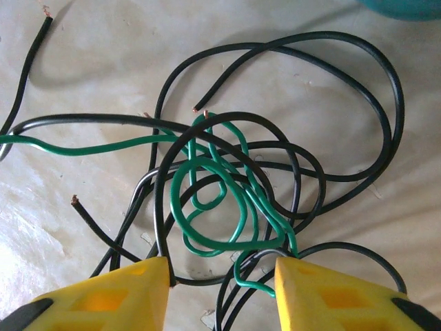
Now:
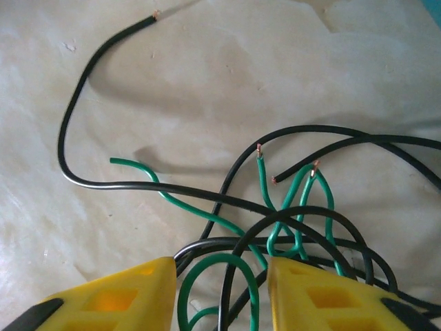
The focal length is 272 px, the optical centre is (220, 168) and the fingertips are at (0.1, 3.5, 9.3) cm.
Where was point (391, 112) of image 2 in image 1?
[265, 22]
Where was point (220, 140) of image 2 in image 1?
[133, 86]
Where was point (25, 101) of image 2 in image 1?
out of view
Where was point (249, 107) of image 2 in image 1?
[150, 51]
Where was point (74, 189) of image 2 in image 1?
[28, 161]
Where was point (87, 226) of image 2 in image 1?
[45, 190]
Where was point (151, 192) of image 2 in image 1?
[89, 146]
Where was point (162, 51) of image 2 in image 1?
[70, 21]
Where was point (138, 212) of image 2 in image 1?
[82, 167]
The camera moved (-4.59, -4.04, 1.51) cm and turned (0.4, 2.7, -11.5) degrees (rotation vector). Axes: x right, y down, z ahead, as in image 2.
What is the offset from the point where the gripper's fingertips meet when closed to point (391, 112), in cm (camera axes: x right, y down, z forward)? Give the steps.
Match in image 1: (265, 22)
Lens distortion: small
Corrected for the turn = (265, 22) rotated by (-0.4, -2.7, 11.5) degrees = (279, 36)
Disparity in x = 279 - 391 = -112 px
Pixels from centre = 279 - 220 = 59 px
Depth = (focal length * move right - pixels from centre * move ahead) / disparity = (272 * (-4.59) - 59 * 1.51) / (-112) = (-1248.48 - 89.09) / (-112) = -1337.57 / (-112) = 11.9 cm
Right of the camera = (x - centre x) * depth / focal length = (391 - 220) * 11.9 / 272 = 7.5 cm
Down from the camera = (y - centre y) * depth / focal length = (112 - 168) * 11.9 / 272 = -2.4 cm
Offset = (right, down, depth) - fingertips = (7.5, -2.4, 11.9) - (0.1, 3.5, 9.3) = (7.4, -5.9, 2.6) cm
Between the fingers? no
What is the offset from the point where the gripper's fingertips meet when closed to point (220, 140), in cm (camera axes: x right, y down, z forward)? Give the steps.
Match in image 1: (133, 86)
Lens distortion: small
Corrected for the turn = (133, 86) rotated by (-0.4, -2.7, 11.5) degrees = (137, 70)
Disparity in x = 137 - 220 = -83 px
Pixels from centre = 137 - 220 = -83 px
Depth = (focal length * move right - pixels from centre * move ahead) / disparity = (272 * (-4.59) - (-83) * 1.51) / (-83) = (-1248.48 - (-125.33)) / (-83) = -1123.15 / (-83) = 13.5 cm
Right of the camera = (x - centre x) * depth / focal length = (220 - 220) * 13.5 / 272 = 0.0 cm
Down from the camera = (y - centre y) * depth / focal length = (140 - 168) * 13.5 / 272 = -1.4 cm
Offset = (right, down, depth) - fingertips = (0.0, -1.4, 13.5) - (0.1, 3.5, 9.3) = (-0.1, -4.9, 4.2) cm
Between the fingers? no
